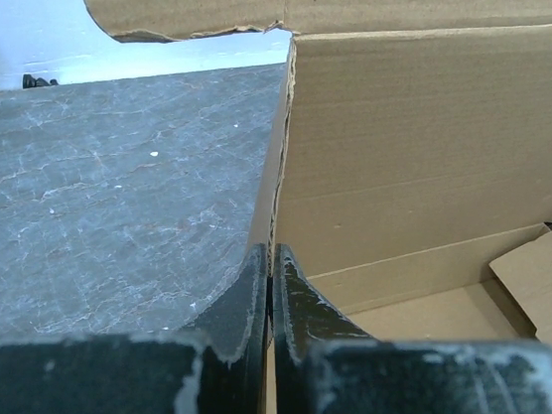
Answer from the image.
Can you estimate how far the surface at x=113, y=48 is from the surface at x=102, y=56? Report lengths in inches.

0.7

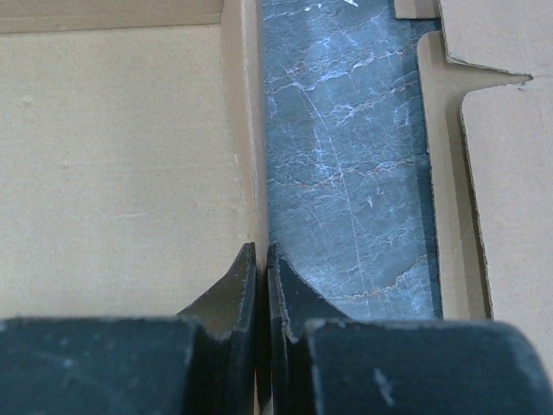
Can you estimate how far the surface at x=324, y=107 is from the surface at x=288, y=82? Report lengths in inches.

0.9

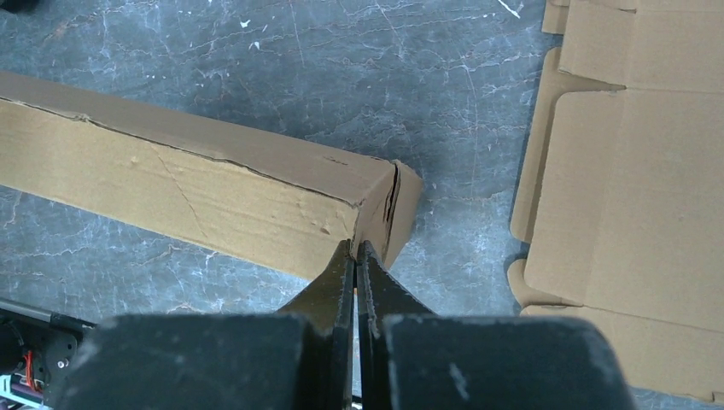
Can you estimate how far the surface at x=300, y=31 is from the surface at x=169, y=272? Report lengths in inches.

11.4

